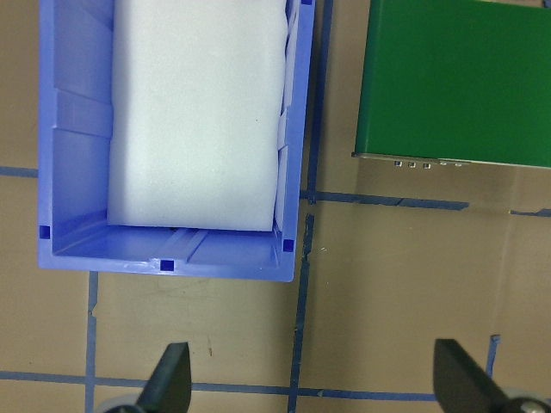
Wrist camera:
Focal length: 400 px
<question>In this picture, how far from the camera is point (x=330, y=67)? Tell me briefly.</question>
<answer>Point (x=330, y=67) appears at a camera distance of 17.1 inches.</answer>
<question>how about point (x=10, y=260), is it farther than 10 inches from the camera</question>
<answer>Yes</answer>
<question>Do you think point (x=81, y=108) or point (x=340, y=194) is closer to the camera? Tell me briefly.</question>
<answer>Between point (x=340, y=194) and point (x=81, y=108), the nearer to the camera turns out to be point (x=81, y=108).</answer>
